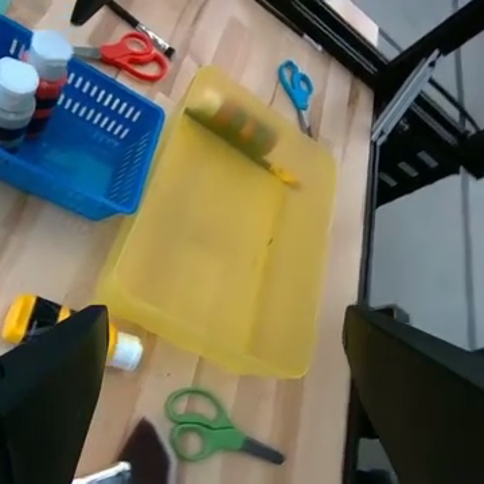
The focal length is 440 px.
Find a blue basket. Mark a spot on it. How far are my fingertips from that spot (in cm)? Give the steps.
Where the fingertips would meet: pixel (229, 322), depth: about 11.0 cm
Blue basket: pixel (82, 167), depth: about 38.8 cm
Ahead = object depth - fingertip depth = 38.8 - 11.0 = 27.8 cm
Right of the fingertips: about -10.5 cm
Down from the fingertips: about -9.0 cm
Distance = sqrt(ahead^2 + right^2 + down^2) = sqrt(27.8^2 + (-10.5)^2 + (-9.0)^2) = 31.0 cm
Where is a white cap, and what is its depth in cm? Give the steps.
Pixel: (49, 54)
Edge pixels: (42, 79), (56, 32)
Apparent size = sqrt((56 - 42)^2 + (79 - 32)^2) = 49 px
Real size: about 3.2 cm
Depth = focal length * real size / apparent size = 440 * 3.2 / 49 = 28.7 cm
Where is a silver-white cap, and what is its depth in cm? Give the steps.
Pixel: (129, 348)
Edge pixels: (123, 368), (132, 336)
Apparent size = sqrt((132 - 123)^2 + (368 - 336)^2) = 33 px
Real size: about 2.6 cm
Depth = focal length * real size / apparent size = 440 * 2.6 / 33 = 34.7 cm
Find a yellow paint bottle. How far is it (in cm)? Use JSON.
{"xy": [34, 313], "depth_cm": 30.2}
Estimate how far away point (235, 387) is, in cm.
39.8
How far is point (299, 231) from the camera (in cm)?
46.8
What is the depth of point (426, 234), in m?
2.319
